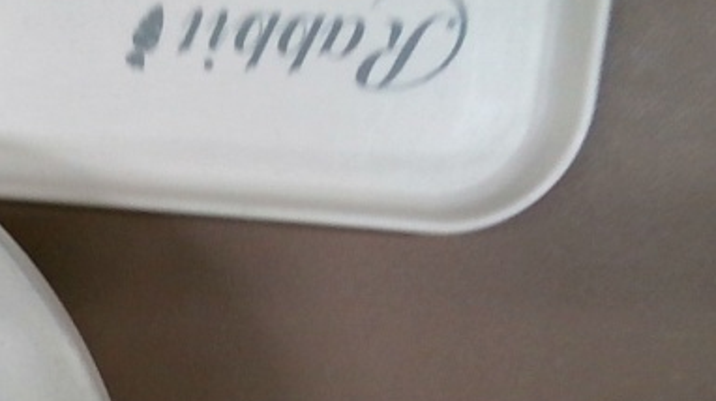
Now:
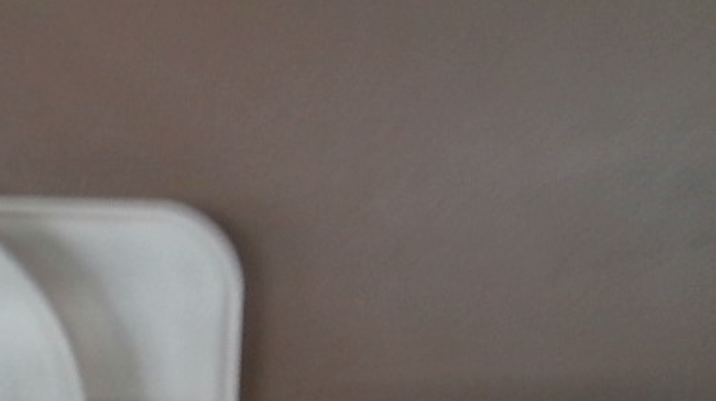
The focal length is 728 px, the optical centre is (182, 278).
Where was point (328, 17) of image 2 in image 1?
out of view
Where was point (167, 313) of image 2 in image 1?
out of view
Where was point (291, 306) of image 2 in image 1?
out of view
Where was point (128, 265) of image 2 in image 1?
out of view
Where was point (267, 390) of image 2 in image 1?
out of view
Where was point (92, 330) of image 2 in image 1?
out of view
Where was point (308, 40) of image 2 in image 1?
out of view
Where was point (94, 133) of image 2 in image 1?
out of view
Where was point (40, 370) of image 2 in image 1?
out of view
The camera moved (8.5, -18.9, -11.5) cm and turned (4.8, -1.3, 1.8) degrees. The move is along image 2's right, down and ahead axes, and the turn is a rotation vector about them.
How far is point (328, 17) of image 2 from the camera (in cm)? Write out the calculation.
Same point in image 1: out of view, so can't triangulate
Estimated depth ≈ 28.1 cm
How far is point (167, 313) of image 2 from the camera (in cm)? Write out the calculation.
Same point in image 1: out of view, so can't triangulate
Estimated depth ≈ 29.3 cm
